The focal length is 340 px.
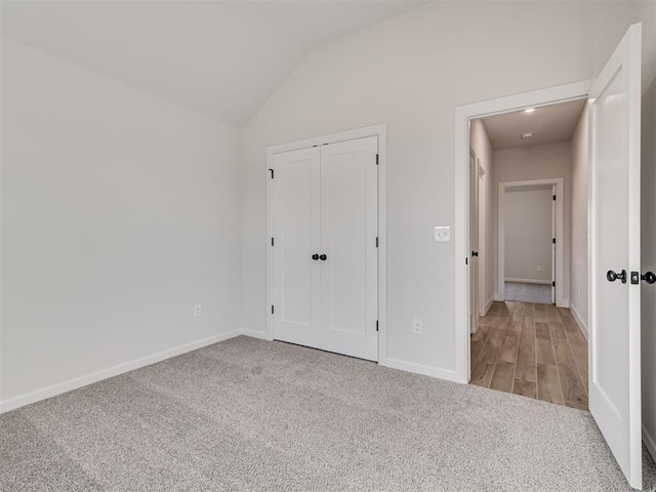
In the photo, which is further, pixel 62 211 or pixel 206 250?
pixel 206 250

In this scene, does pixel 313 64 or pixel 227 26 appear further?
pixel 313 64

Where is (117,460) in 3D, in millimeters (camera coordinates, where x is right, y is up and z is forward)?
(-1027, -1047, 1653)

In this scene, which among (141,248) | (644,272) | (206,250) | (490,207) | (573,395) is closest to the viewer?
(644,272)

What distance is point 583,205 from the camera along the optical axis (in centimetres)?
403

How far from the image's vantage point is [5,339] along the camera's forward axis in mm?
2156

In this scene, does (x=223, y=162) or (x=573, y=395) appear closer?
(x=573, y=395)

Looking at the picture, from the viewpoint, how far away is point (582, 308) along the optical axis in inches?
159

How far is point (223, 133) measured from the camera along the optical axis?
362 cm

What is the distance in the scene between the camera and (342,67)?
3.10 metres

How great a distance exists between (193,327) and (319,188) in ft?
6.04

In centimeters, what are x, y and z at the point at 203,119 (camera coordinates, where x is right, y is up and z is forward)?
(-125, 127, 340)

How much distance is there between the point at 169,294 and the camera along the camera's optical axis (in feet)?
10.2

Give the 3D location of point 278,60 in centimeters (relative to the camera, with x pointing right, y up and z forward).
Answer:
(-48, 178, 327)

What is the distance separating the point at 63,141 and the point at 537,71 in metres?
3.31

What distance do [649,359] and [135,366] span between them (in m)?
3.46

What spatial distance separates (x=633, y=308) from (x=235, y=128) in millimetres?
3618

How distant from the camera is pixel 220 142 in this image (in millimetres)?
3590

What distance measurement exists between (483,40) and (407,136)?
2.70 feet

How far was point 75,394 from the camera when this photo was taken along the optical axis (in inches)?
93.9

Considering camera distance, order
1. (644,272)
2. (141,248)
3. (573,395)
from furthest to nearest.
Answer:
(141,248), (573,395), (644,272)

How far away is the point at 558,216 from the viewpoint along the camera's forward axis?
5500 millimetres

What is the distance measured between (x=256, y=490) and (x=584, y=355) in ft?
10.5
